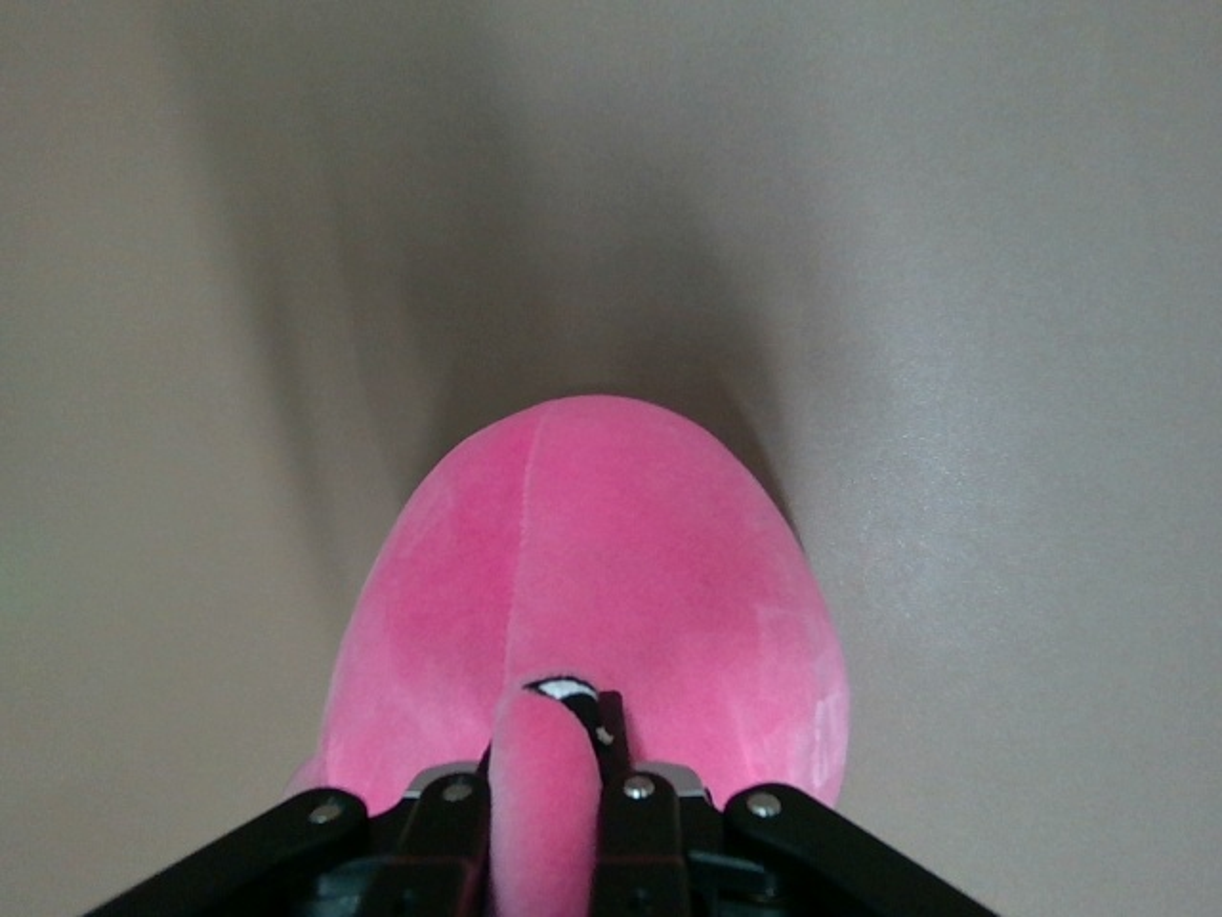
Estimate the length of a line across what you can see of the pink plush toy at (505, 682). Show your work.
Physical span ≈ 16.1 cm
Edges: (297, 774), (800, 552)
Span in the image = √((800 - 297)² + (774 - 552)²) = 550 px
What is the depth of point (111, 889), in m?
0.382
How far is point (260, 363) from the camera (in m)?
0.316
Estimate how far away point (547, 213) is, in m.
0.279
